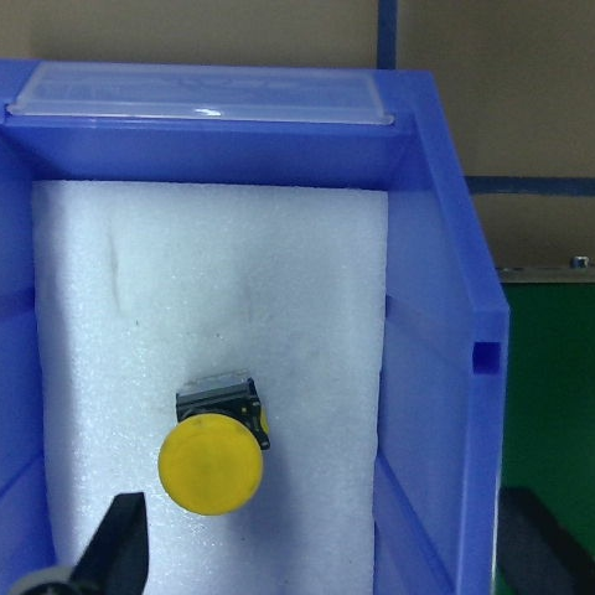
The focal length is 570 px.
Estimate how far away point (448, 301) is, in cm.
19.7
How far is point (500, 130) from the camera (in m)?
0.306
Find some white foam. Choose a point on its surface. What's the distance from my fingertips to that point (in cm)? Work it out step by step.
Where the fingertips would meet: pixel (318, 505), depth ≈ 16.0 cm
White foam: pixel (172, 284), depth ≈ 27.9 cm
Forward = object depth - fingertip depth = 27.9 - 16.0 = 11.9 cm
Right of the fingertips ≈ -6.1 cm
Down from the fingertips ≈ -6.5 cm
Straight-line distance = √(forward² + right² + down²) = √(11.9² + (-6.1)² + (-6.5)²) = 14.9 cm
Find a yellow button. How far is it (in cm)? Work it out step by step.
Location: (211, 455)
Opposite edges: (174, 428), (247, 501)
Span in the image = √((247 - 174)² + (501 - 428)²) = 103 px
Actual span ≈ 3.8 cm
Depth = focal length · actual span / span in the image = 570 · 3.8 / 103 = 21.0 cm
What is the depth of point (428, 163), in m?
0.218
